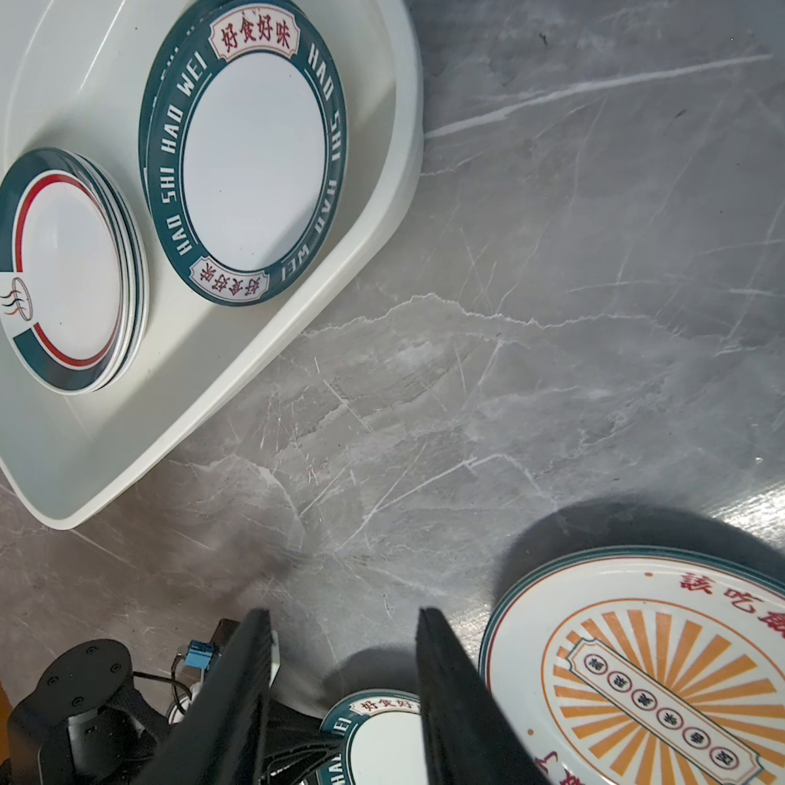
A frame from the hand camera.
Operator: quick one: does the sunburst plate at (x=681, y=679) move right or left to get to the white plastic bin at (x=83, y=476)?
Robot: left
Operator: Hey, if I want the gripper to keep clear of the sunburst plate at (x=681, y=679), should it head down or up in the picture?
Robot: up
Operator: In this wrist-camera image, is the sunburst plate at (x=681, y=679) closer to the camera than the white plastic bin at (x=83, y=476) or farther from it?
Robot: closer
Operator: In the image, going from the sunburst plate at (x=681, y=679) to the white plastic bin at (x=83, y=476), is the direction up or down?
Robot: up
